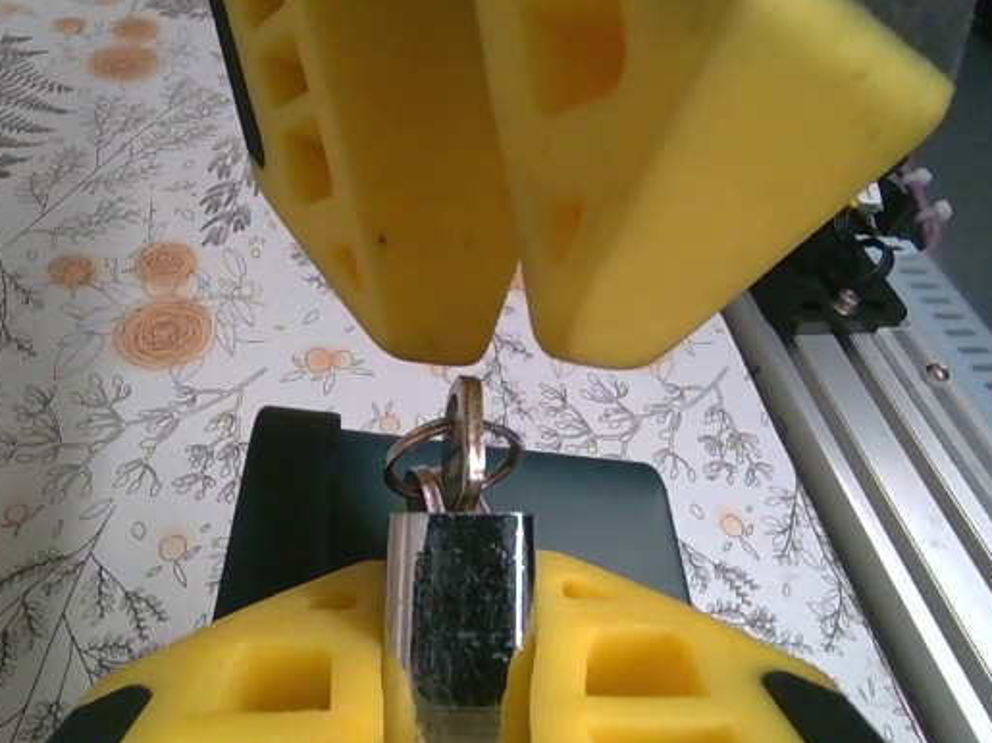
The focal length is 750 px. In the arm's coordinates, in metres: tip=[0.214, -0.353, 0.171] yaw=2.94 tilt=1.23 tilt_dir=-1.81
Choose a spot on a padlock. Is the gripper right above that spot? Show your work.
Padlock: pixel (459, 616)
Going straight down, the gripper lands at: (454, 595)
Gap right in the image ~ -0.002 m
Gap up in the image ~ -0.011 m
Image right, in the arm's axes = (cos(yaw), sin(yaw)) = (cos(2.94), sin(2.94)) = (-0.980, 0.200)
Image up, in the arm's axes = (-sin(yaw), cos(yaw)) = (-0.200, -0.980)
Move = gap right * image right + gap up * image up = -0.002 * (-0.980, 0.200) + (-0.011) * (-0.200, -0.980) = (0.004, 0.010) m
Goal = tip + move = (0.214, -0.353) + (0.004, 0.010) = (0.218, -0.343) m
Length of the move = sqrt(0.004**2 + 0.010**2) = 0.011 m
Lined up (within 0.02 m)? 0.011 < 0.02, so yes
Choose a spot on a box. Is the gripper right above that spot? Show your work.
Box: pixel (588, 511)
Going straight down, the gripper lands at: (454, 595)
Gap right in the image ~ 0.027 m
Gap up in the image ~ 0.027 m
Image right, in the arm's axes = (cos(yaw), sin(yaw)) = (cos(2.94), sin(2.94)) = (-0.980, 0.200)
Image up, in the arm's axes = (-sin(yaw), cos(yaw)) = (-0.200, -0.980)
Move = gap right * image right + gap up * image up = 0.027 * (-0.980, 0.200) + 0.027 * (-0.200, -0.980) = (-0.032, -0.021) m
Goal = tip + move = (0.214, -0.353) + (-0.032, -0.021) = (0.182, -0.374) m
Length of the move = sqrt((-0.032)**2 + (-0.021)**2) = 0.038 m
Lined up (within 0.02 m)? 0.038 >= 0.02, so no
